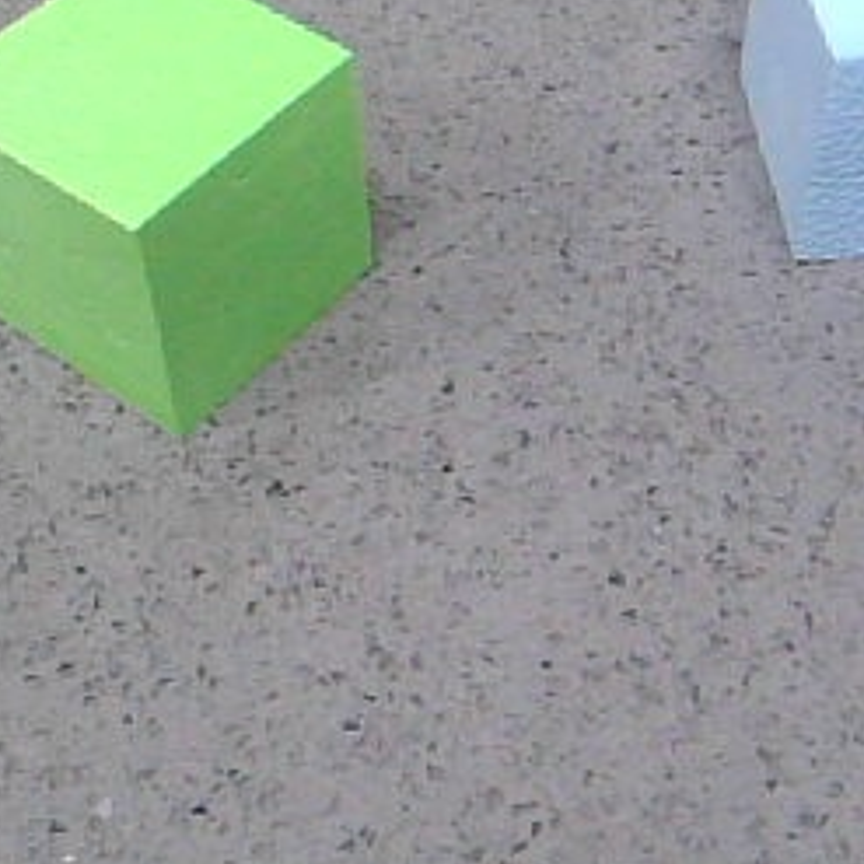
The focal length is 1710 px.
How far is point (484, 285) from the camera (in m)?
0.370
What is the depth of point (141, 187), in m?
0.305
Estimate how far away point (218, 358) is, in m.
0.338
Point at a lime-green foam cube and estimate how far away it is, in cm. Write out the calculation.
Position in the image: (145, 145)
Edge pixels: (25, 18), (303, 328)
Size in the image = √((303 - 25)² + (328 - 18)²) = 416 px
True size ≈ 8.3 cm
Depth = focal length × true size / size in the image = 1710 × 8.3 / 416 = 34.1 cm
